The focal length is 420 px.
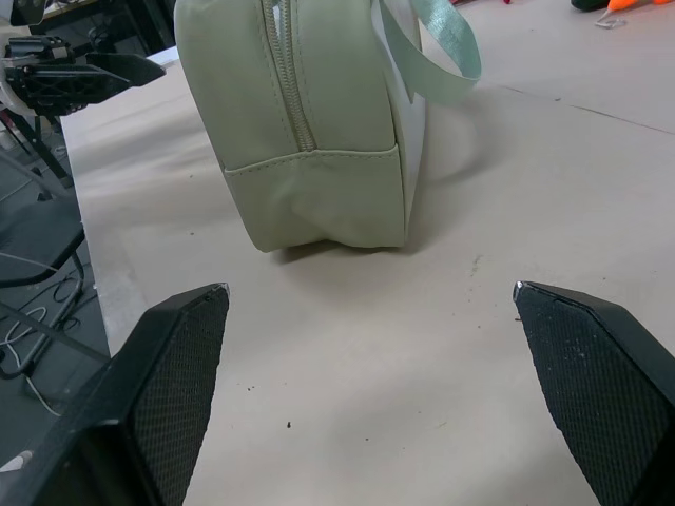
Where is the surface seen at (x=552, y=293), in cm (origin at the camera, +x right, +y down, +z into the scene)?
(4.5, 0.8, 8.7)

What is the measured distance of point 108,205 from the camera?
0.375 metres

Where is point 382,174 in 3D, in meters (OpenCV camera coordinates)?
(0.023, -0.039, 0.204)

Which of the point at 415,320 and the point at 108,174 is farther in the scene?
the point at 108,174

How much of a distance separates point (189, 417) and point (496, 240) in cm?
20.5

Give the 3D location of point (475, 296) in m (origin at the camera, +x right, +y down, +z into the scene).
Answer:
(0.071, 0.022, 0.214)

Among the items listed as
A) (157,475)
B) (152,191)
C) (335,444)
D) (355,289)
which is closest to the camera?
(157,475)

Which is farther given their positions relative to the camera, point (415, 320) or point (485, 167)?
point (485, 167)

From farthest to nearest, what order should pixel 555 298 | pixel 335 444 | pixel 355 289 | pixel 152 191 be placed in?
pixel 152 191 > pixel 355 289 > pixel 335 444 > pixel 555 298

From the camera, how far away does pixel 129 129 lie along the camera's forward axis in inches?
19.99

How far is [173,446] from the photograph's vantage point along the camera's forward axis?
0.219 feet

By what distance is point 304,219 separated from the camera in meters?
0.236

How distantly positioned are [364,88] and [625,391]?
0.149 metres

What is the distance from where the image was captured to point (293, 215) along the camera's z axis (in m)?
0.233

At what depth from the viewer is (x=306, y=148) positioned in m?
0.203

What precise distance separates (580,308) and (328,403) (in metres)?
0.134

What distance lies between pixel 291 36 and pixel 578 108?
256 millimetres

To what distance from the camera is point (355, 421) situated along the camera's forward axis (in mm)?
178

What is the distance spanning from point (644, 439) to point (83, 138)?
0.609 m

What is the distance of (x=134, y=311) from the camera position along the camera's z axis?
0.872 feet

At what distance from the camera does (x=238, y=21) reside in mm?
177

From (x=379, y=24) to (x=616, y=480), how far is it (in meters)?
0.168

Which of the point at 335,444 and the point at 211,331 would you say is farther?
the point at 335,444
